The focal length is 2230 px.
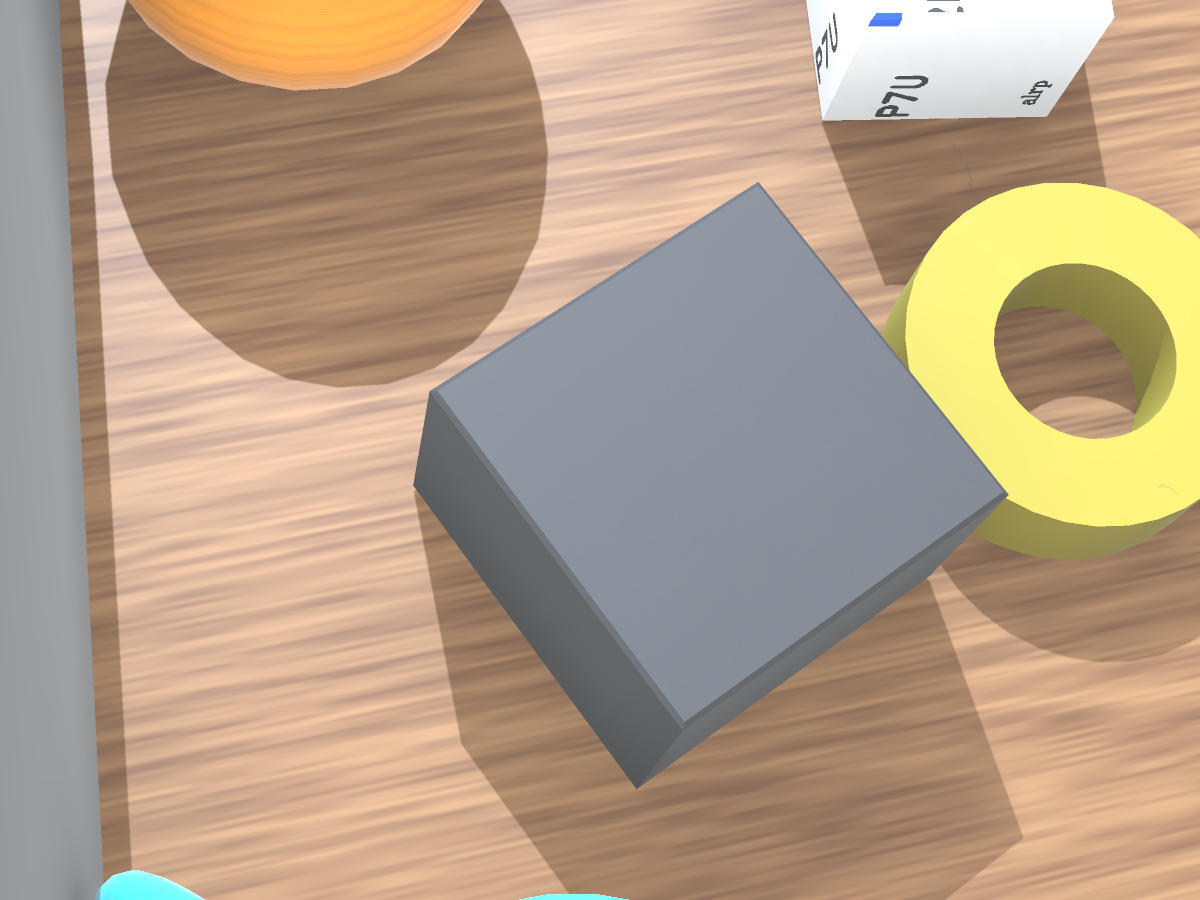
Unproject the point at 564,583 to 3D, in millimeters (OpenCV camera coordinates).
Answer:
(-5, 20, 327)

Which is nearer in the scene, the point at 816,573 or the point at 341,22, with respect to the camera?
the point at 816,573

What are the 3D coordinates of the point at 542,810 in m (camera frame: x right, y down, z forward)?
(-0.009, 0.058, 0.357)

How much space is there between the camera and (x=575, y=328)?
0.336 m

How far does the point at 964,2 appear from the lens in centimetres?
37.4

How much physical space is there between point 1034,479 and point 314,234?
0.129m

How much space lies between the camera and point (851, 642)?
14.70 inches

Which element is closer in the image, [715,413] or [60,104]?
[715,413]

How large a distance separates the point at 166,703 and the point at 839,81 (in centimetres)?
15.8

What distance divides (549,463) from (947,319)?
0.084 meters

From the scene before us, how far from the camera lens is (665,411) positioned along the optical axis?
333mm

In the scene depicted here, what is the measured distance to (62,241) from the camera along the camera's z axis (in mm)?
356

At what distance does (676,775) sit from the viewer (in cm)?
36.2

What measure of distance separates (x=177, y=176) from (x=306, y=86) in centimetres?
3.2

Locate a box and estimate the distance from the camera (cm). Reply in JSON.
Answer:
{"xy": [697, 480], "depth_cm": 33.0}

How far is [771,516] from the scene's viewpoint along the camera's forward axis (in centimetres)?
33.0

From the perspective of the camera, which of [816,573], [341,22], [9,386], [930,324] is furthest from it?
[930,324]

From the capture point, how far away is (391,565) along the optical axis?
1.204 ft
